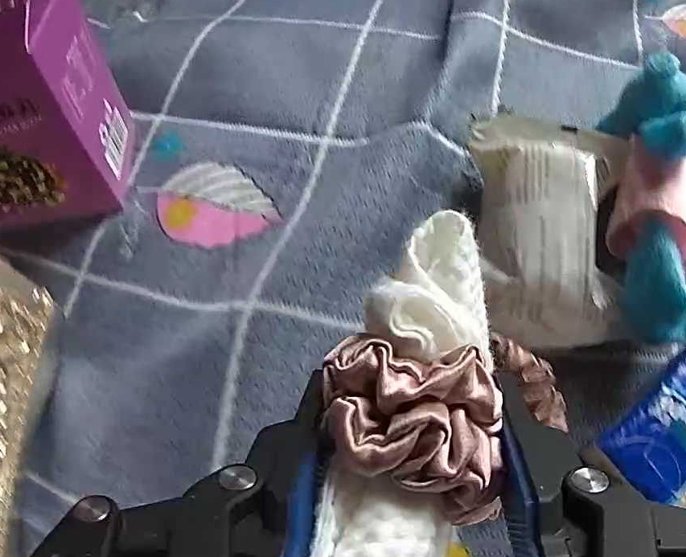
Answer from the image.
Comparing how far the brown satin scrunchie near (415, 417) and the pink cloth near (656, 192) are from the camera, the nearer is the brown satin scrunchie.
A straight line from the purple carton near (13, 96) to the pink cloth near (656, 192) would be 275 mm long.
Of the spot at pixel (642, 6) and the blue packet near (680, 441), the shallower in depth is the blue packet near (680, 441).
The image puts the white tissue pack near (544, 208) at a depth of 201 mm.
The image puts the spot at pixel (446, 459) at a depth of 88 mm.
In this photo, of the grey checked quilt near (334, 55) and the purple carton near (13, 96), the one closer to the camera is the purple carton.
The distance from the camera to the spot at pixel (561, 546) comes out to 64 mm.
